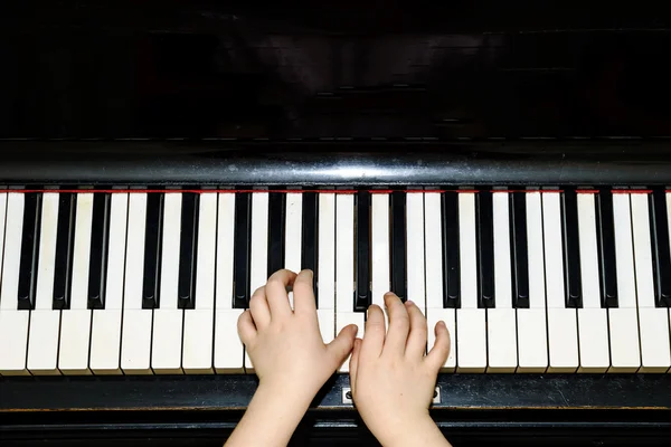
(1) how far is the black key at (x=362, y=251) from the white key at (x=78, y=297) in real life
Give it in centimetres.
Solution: Somewhere around 22.5 cm.
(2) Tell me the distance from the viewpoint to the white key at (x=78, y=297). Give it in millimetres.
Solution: That's 693 mm.
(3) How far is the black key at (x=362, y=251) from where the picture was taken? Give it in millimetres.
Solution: 693 mm.
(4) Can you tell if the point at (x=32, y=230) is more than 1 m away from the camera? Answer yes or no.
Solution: no
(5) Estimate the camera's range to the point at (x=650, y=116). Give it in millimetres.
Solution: Somewhere near 675 mm.
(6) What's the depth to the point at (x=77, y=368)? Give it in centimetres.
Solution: The point at (x=77, y=368) sits about 68.4 cm away.
